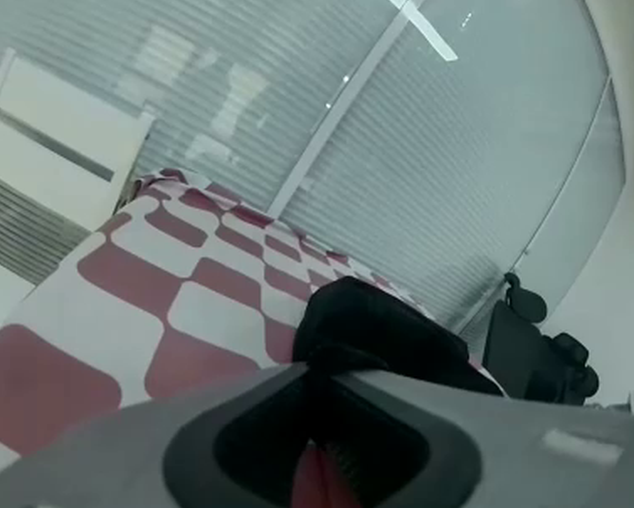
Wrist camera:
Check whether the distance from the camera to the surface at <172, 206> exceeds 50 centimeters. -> no
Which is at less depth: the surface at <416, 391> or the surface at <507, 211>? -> the surface at <416, 391>
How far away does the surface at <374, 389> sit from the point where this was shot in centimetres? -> around 8.2 centimeters
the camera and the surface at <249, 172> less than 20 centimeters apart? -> no
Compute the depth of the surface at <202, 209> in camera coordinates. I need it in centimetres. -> around 41.6 centimeters
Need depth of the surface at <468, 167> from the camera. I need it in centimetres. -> around 72.1 centimeters
